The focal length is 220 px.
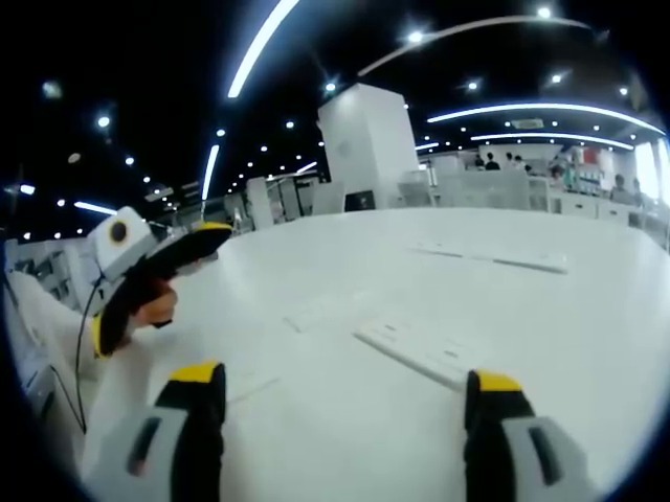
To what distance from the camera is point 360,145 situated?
107.80 inches

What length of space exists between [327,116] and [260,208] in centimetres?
284.7

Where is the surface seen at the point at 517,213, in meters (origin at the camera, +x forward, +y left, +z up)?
(0.579, -0.620, 0.188)

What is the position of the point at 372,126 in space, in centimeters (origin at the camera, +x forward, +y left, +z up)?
(254.9, -40.6, 193.9)

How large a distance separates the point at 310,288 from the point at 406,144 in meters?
3.389

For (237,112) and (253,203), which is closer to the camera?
(237,112)

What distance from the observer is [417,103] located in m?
3.158

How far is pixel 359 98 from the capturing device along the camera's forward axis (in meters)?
2.409

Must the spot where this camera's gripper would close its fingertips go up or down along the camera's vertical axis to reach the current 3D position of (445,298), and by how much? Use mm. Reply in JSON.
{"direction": "up", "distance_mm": 22}

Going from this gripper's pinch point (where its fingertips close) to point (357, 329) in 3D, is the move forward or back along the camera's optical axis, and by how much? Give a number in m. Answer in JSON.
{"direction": "forward", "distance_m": 0.065}

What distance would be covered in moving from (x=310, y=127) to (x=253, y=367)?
468.1 cm

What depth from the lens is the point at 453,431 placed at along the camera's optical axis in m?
0.079

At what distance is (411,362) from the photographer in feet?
0.460

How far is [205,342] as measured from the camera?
204 mm

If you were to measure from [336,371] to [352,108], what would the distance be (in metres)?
3.405

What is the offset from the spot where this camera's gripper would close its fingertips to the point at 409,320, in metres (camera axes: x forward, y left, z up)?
(0.062, -0.050, 0.006)

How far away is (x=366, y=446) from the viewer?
3.36 inches

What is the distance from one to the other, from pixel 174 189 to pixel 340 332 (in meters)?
5.858

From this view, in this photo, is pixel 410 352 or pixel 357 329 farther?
pixel 357 329

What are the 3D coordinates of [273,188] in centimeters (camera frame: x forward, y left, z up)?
(486.2, 165.4, 188.0)

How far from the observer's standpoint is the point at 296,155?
4.899 meters

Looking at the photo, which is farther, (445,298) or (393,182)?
(393,182)

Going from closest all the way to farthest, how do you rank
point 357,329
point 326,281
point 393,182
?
point 357,329
point 326,281
point 393,182

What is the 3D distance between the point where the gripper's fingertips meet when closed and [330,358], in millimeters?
44

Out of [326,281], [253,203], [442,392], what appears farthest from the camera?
[253,203]

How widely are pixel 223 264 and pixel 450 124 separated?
18.711 feet

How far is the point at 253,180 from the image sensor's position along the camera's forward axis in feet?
15.479
